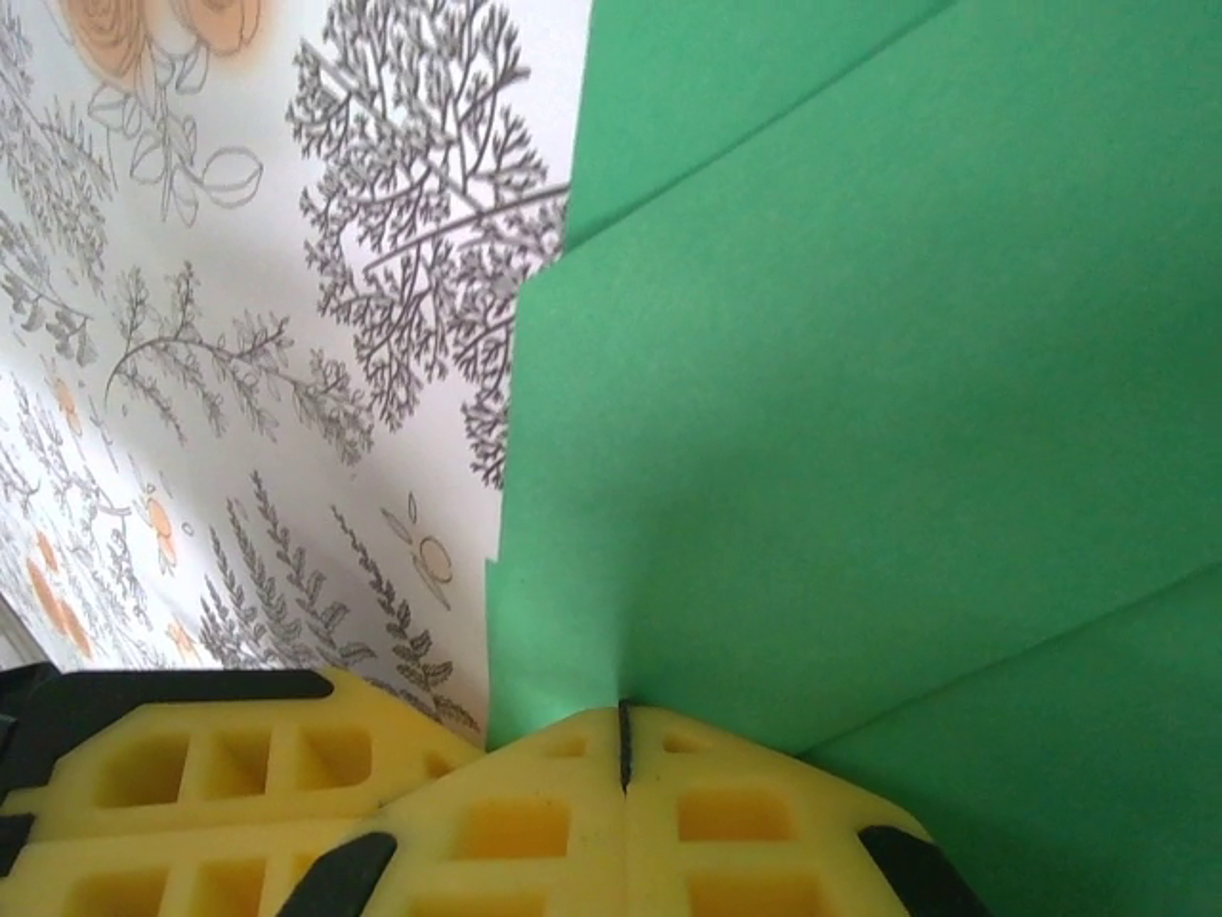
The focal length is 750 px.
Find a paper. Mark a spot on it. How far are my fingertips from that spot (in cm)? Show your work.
Where the fingertips would meet: at (626, 742), depth ≈ 9.3 cm
Paper: at (867, 409), depth ≈ 6.1 cm
Ahead = object depth - fingertip depth = 6.1 - 9.3 = -3.2 cm
Right of the fingertips ≈ 1.9 cm
Down from the fingertips ≈ -4.0 cm
Distance = √(ahead² + right² + down²) = √((-3.2)² + 1.9² + (-4.0)²) = 5.5 cm
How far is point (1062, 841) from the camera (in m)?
0.062
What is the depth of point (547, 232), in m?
0.078
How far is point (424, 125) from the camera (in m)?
0.084
